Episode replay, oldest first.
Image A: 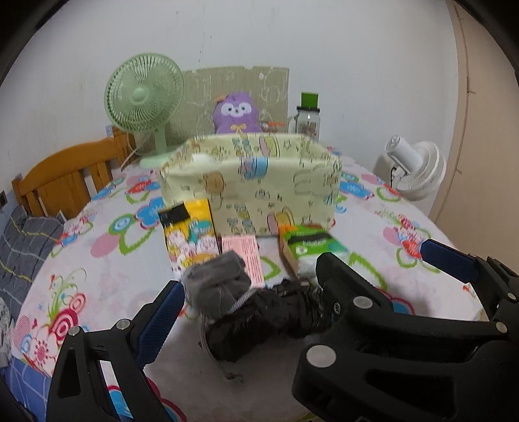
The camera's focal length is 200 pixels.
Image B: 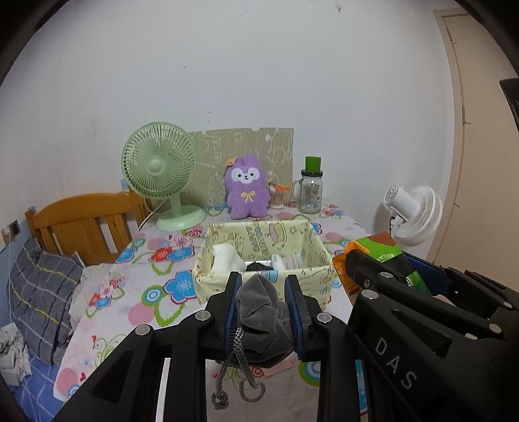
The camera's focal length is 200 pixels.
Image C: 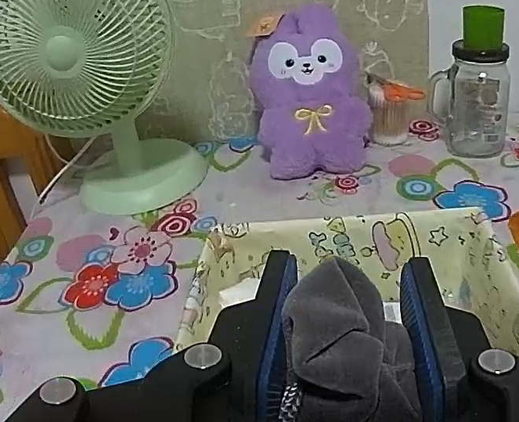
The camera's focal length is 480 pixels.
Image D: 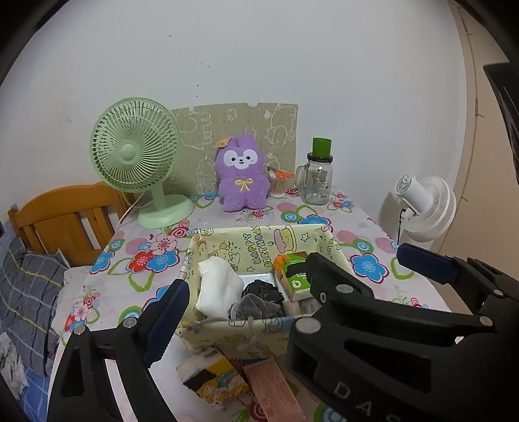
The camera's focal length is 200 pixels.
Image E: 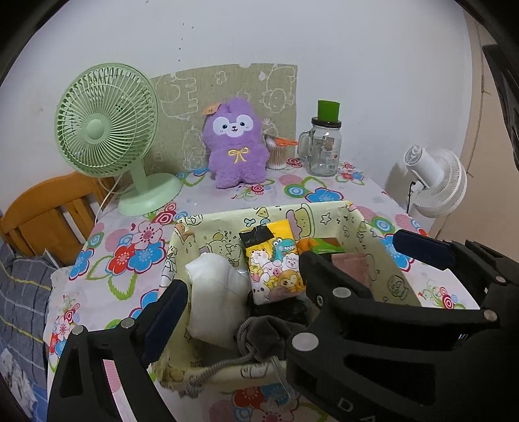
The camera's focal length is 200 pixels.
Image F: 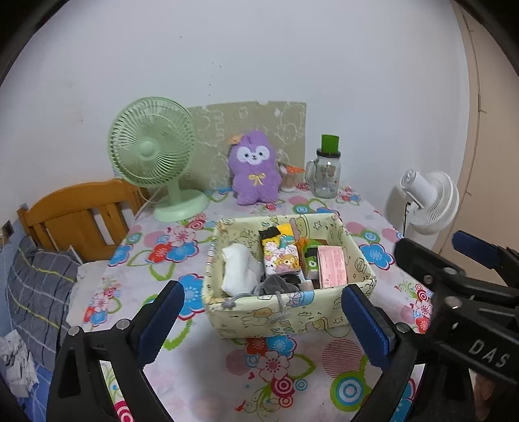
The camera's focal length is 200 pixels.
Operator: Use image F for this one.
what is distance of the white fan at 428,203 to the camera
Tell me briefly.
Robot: Depth: 58.7 cm.
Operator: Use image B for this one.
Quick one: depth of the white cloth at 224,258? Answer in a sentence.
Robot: It's roughly 33.0 cm from the lens.
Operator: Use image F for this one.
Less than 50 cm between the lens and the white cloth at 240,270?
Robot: yes
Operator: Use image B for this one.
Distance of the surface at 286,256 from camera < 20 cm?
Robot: no
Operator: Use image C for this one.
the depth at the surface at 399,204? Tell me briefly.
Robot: Around 50.7 cm.
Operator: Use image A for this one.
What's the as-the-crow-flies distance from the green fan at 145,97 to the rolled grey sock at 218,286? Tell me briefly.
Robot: Estimated: 46.1 cm.
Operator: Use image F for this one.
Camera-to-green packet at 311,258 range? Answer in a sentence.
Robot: That's 27.8 cm.
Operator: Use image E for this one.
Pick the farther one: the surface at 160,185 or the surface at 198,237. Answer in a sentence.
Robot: The surface at 160,185 is further away.
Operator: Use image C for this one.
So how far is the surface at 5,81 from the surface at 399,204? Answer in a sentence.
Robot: They're about 44.3 cm apart.
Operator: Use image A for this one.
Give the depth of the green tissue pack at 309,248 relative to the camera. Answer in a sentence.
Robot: I'd say 17.6 cm.
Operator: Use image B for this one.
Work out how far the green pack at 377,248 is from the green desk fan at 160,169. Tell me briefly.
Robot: approx 49.0 cm
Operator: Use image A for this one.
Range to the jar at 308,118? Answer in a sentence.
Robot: The depth is 51.4 cm.
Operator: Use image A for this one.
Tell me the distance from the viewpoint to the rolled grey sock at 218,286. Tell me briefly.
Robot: Roughly 13.4 cm.
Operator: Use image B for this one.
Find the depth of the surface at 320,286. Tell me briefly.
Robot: Around 26.7 cm.
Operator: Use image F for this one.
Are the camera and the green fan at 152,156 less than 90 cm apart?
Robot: yes
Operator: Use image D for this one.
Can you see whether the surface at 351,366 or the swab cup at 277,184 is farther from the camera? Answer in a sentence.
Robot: The swab cup at 277,184 is deeper.
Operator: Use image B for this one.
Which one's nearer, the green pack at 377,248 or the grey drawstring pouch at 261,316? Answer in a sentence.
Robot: The grey drawstring pouch is in front.
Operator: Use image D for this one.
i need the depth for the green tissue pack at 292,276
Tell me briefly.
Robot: Around 24.8 cm.
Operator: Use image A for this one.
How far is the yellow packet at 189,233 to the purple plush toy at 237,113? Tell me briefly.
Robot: About 47.2 cm apart.
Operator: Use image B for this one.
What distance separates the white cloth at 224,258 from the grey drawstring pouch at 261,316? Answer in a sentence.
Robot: I'd say 25.1 cm.
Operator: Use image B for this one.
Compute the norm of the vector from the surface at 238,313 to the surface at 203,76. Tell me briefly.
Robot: Estimated: 73.7 cm.
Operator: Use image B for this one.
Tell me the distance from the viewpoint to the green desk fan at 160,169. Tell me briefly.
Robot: Approximately 44.3 cm.
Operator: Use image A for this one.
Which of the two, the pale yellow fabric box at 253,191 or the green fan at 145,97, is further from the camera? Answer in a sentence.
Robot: The green fan, it's more distant.
